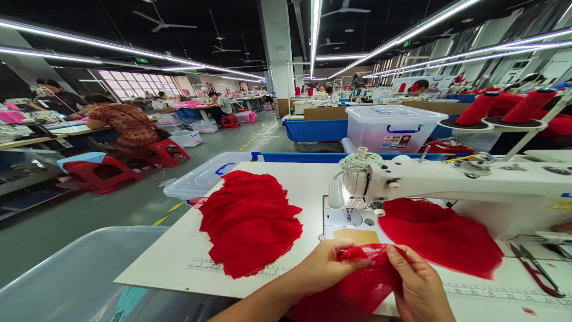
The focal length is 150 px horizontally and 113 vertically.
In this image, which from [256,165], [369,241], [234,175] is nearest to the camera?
[369,241]

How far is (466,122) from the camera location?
398mm

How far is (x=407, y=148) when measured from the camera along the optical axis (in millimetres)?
875

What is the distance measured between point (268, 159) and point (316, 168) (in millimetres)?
362

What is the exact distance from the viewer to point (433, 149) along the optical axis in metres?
1.691

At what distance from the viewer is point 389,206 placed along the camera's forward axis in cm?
38.7

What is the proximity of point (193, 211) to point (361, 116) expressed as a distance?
97.0 centimetres

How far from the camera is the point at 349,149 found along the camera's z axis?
113.2 centimetres

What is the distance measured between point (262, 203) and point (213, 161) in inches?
33.68

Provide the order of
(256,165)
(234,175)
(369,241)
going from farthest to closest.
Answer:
(256,165), (234,175), (369,241)

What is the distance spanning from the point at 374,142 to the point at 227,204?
85.6 cm

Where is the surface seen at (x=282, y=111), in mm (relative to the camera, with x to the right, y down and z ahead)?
(-136, -2907, 6728)

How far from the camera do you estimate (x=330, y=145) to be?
2385 millimetres

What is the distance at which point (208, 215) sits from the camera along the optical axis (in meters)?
0.391

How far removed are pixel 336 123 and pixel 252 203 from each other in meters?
1.868

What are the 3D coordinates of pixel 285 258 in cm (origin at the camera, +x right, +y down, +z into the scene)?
(0.0, 26.4, 30.9)

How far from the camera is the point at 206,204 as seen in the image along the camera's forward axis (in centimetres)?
41.3

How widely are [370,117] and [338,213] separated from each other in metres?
0.750

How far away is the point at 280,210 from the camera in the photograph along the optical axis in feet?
1.196

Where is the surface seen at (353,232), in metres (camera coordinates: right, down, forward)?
(0.161, 0.226, 0.342)

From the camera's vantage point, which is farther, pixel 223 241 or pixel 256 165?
pixel 256 165

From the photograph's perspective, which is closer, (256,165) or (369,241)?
(369,241)
